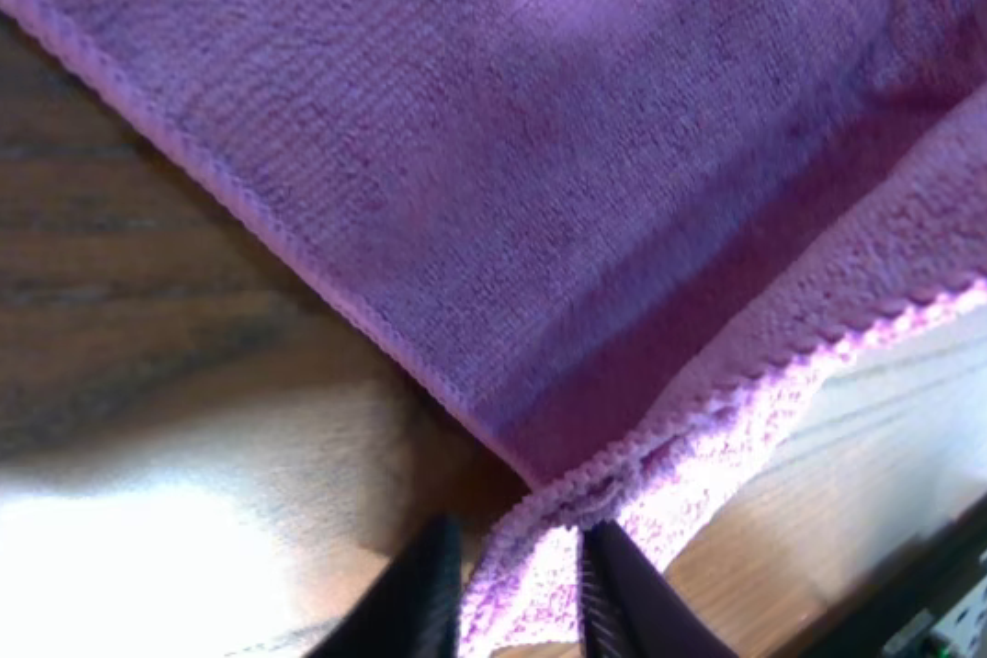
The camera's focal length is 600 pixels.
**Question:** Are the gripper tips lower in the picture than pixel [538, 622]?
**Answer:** no

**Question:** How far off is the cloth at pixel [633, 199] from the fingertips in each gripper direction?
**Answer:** right by 27 millimeters, then up by 41 millimeters, then forward by 55 millimeters

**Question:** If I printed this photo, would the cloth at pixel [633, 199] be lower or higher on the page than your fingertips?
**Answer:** higher

